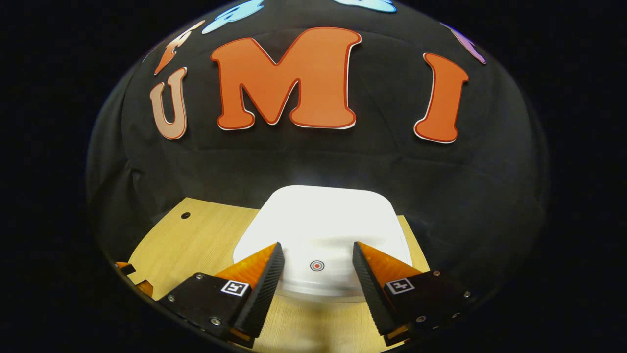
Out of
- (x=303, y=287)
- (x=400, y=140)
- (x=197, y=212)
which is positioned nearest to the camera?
(x=303, y=287)

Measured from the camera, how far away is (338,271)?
13.9 cm

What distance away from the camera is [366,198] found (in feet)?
0.848

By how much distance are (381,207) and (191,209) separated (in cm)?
80.3

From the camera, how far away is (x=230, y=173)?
474mm

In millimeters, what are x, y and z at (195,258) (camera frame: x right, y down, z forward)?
(-413, 307, 359)

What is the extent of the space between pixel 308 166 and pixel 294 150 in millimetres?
66

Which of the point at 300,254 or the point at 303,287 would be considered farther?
the point at 300,254

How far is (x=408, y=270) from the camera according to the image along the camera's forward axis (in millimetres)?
80

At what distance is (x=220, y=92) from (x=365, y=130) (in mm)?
370

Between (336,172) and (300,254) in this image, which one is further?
(336,172)

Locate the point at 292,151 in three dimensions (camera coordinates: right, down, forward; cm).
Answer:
(-5.7, -8.4, 39.0)

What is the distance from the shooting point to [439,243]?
0.452 meters

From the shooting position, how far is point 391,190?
462mm

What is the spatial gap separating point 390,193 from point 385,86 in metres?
0.365

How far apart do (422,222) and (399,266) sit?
0.581m

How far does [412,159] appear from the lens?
0.370m

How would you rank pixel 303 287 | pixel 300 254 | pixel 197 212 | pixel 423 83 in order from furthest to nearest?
pixel 197 212, pixel 423 83, pixel 300 254, pixel 303 287

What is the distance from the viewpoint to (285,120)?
0.328 metres

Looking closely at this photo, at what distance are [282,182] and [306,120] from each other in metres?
0.235

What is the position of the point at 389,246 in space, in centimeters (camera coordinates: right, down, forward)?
(9.3, 9.3, 16.3)

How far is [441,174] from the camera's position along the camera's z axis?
39.1 centimetres

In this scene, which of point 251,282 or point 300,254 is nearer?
point 251,282
